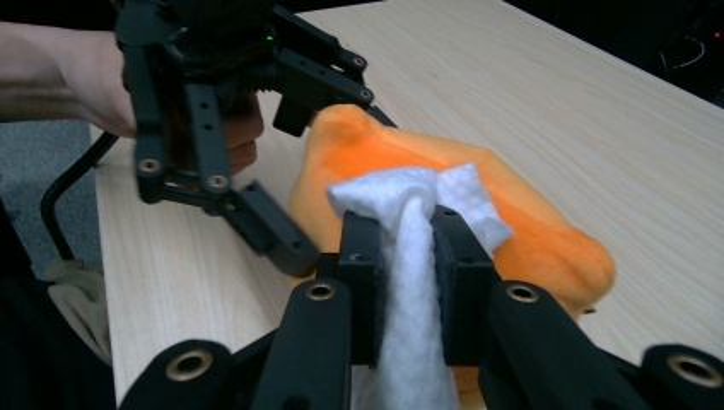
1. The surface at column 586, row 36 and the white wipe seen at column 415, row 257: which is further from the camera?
The surface at column 586, row 36.
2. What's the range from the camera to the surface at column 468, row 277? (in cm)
7cm.
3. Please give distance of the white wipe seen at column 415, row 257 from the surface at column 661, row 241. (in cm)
28cm.
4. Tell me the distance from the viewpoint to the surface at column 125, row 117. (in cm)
18cm.
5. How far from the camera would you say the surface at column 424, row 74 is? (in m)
0.42m.
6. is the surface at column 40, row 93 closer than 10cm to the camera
Nope.
